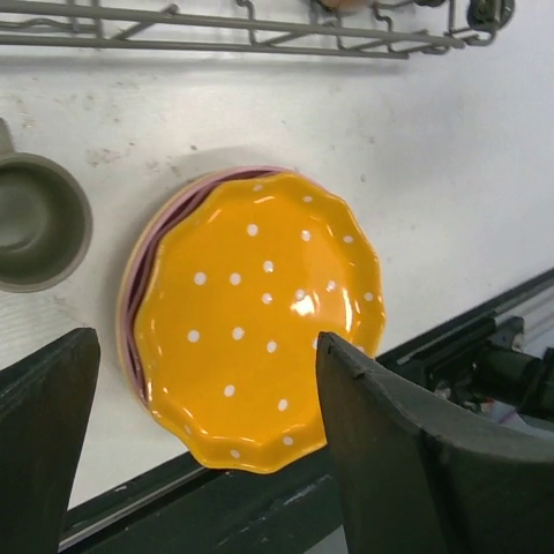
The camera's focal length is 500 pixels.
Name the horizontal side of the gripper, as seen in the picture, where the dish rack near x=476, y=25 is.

Right

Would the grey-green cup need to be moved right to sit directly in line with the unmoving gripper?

Yes

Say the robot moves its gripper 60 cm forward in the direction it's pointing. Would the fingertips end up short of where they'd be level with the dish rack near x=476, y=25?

No

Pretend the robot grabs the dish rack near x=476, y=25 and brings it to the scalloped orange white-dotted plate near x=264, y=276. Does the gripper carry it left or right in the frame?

Left

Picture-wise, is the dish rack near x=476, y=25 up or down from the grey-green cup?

Up

